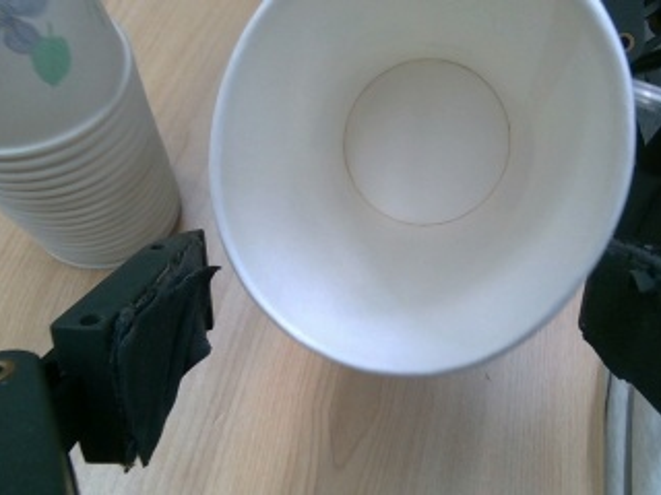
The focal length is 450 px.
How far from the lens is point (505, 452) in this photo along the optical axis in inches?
8.12

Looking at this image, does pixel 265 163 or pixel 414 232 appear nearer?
pixel 265 163

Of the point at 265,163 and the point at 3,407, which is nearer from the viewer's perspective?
the point at 3,407

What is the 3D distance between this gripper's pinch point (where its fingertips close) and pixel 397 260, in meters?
0.005

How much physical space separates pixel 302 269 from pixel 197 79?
0.728ft

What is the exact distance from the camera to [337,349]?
0.086 meters

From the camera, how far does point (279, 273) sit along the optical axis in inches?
3.71

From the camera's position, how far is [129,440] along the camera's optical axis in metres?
0.070

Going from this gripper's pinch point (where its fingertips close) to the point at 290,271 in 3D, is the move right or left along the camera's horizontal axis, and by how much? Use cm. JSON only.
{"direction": "left", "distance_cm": 2.4}

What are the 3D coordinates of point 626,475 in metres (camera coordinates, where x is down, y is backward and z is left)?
(0.107, -0.202, -0.139)

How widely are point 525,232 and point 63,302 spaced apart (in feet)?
0.679

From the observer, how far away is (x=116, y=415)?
6.8 centimetres

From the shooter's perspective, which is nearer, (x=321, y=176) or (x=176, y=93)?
(x=321, y=176)

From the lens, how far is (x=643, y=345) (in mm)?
77

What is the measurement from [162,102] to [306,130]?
0.193 metres

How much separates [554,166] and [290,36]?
61 millimetres

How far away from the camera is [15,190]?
157mm

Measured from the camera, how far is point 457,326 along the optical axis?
9.0 cm

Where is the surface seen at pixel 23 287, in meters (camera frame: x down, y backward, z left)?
(0.019, -0.215, 0.144)

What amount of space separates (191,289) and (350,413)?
142 millimetres

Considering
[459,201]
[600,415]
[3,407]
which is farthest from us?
[600,415]

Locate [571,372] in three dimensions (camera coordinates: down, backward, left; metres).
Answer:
(0.065, -0.226, -0.125)

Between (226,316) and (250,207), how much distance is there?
13.6 centimetres

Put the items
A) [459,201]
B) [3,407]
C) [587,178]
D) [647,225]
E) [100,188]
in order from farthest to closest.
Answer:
[647,225]
[100,188]
[459,201]
[587,178]
[3,407]

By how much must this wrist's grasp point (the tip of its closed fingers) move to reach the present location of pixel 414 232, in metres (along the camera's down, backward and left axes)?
(-0.011, -0.013, -0.008)

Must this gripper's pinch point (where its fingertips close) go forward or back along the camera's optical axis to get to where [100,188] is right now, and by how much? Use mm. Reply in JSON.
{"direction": "forward", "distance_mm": 59}

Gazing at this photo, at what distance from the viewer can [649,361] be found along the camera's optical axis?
7.6 cm
